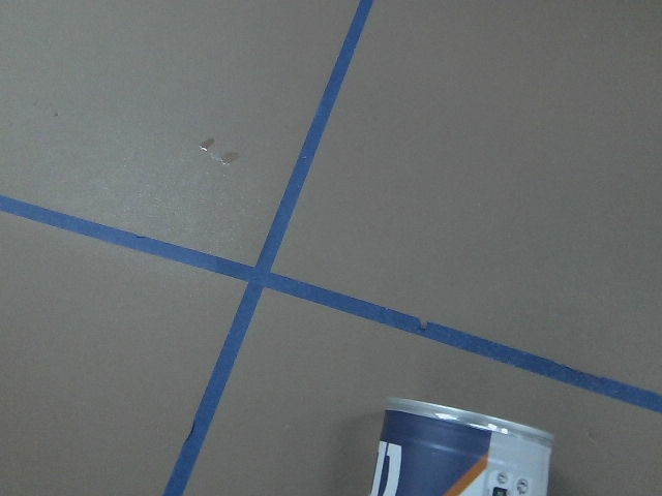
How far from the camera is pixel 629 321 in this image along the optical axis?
27.9 cm

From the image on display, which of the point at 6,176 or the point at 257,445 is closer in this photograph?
the point at 257,445

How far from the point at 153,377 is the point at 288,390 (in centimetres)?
7.9

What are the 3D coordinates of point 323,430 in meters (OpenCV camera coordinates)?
(-0.004, 0.100, 0.265)

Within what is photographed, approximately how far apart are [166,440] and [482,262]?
211 millimetres

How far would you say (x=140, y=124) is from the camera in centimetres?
33.8

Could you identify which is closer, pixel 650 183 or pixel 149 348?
pixel 149 348

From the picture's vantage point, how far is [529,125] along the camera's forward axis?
326mm

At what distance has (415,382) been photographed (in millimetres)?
272

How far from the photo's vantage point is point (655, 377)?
0.877ft

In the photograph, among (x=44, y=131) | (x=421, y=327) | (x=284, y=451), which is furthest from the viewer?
(x=44, y=131)

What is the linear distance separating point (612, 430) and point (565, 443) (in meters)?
0.027

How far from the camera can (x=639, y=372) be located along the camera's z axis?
10.58 inches

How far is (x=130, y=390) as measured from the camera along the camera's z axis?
27.6cm

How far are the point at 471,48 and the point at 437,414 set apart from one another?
268mm

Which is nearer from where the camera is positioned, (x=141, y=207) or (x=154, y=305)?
(x=154, y=305)

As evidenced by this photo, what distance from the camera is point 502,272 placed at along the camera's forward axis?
0.292m

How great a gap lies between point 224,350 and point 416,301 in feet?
0.384

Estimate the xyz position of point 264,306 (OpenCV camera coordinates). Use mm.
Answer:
(-40, 34, 291)

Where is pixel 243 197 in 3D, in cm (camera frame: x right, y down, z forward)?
(-5.8, -3.4, 31.6)

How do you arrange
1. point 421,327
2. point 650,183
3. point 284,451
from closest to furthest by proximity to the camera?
point 284,451
point 421,327
point 650,183

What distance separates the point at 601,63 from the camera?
0.342 meters

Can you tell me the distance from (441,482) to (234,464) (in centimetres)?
11.9
